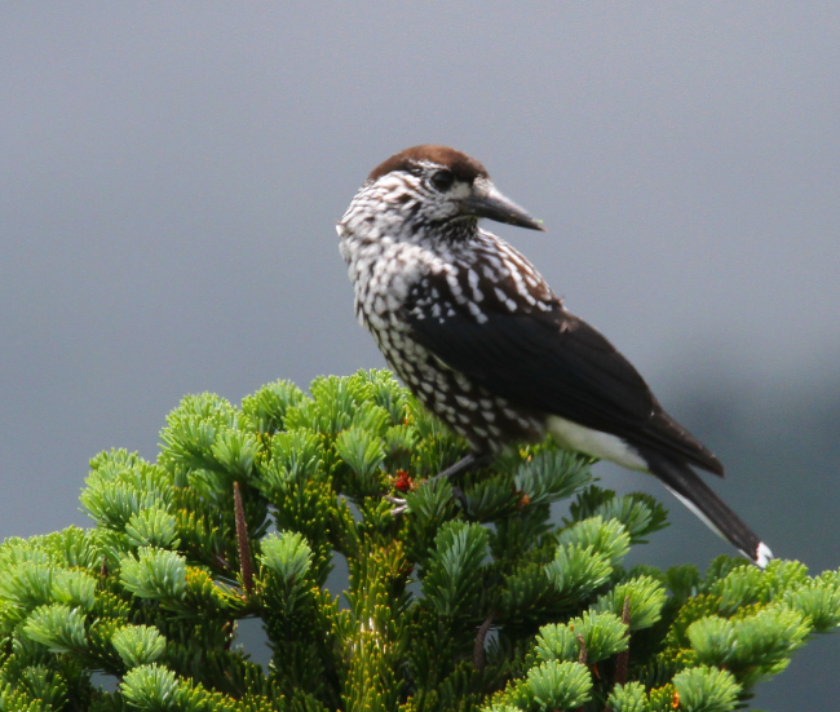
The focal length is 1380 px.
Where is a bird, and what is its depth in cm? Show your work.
Location: (503, 335)
Edges: (356, 195), (766, 564)
Size in the image = sqrt((766 - 356)^2 + (564 - 195)^2) = 552 px
Physical size ≈ 28.0 cm
Distance = focal length * physical size / size in the image = 1380 * 28.0 / 552 = 70.0 cm
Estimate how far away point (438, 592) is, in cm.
53.7
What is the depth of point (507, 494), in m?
0.586
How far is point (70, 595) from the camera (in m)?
0.528
